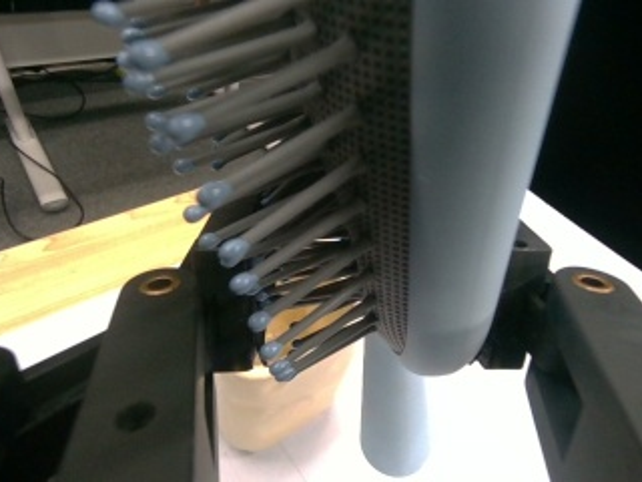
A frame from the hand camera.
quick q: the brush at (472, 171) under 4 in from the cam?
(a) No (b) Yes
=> (b) Yes
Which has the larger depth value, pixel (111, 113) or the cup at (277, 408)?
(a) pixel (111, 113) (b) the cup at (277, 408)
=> (a) pixel (111, 113)
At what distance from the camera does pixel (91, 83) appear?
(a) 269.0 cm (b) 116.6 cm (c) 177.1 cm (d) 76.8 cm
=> (c) 177.1 cm
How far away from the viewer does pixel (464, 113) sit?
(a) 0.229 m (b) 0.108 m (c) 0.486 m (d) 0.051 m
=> (d) 0.051 m
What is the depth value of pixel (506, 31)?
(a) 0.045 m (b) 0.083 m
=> (a) 0.045 m
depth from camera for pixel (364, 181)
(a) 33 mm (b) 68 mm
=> (b) 68 mm
